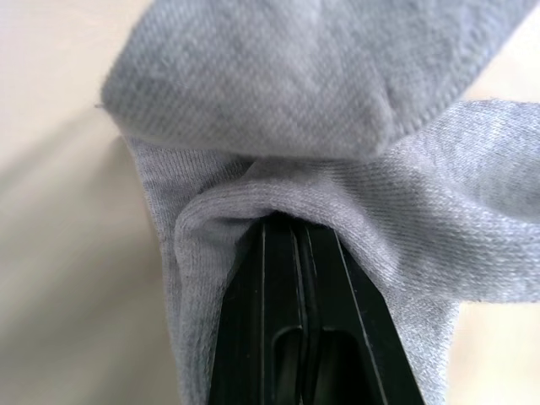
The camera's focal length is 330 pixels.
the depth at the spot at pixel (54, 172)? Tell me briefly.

About 9.8 cm.

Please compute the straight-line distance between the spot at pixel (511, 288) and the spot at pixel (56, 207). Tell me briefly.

~11.4 cm

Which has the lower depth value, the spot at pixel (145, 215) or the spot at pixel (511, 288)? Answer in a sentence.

The spot at pixel (511, 288) is closer.

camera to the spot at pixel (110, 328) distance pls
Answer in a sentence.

The camera is 7.7 cm from the spot at pixel (110, 328).

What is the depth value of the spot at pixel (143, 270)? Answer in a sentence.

The depth is 8.7 cm.

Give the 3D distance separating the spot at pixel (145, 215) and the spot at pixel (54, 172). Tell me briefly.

Close to 3.3 cm.

